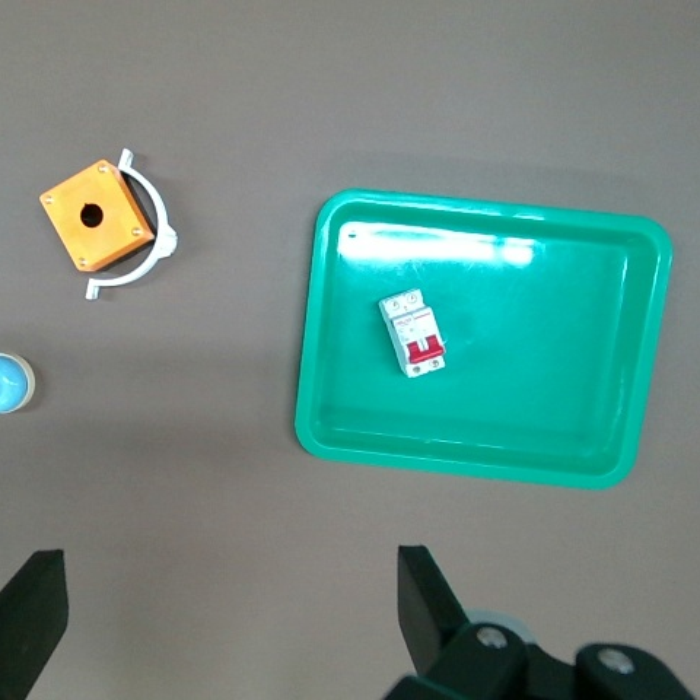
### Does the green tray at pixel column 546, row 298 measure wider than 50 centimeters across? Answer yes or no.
no

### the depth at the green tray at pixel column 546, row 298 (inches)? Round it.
Roughly 22 inches.

